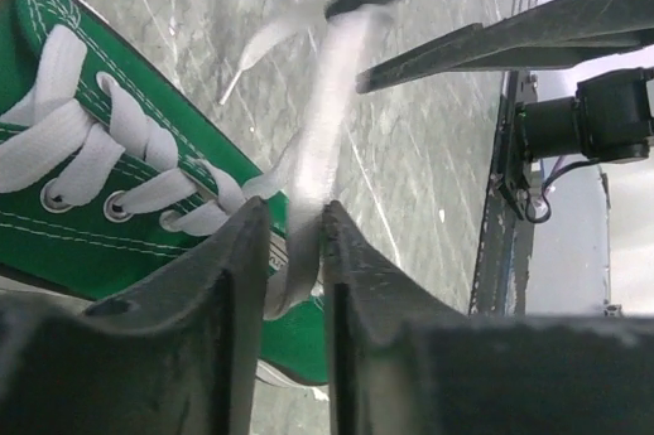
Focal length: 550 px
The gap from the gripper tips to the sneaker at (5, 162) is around 0.072 m.
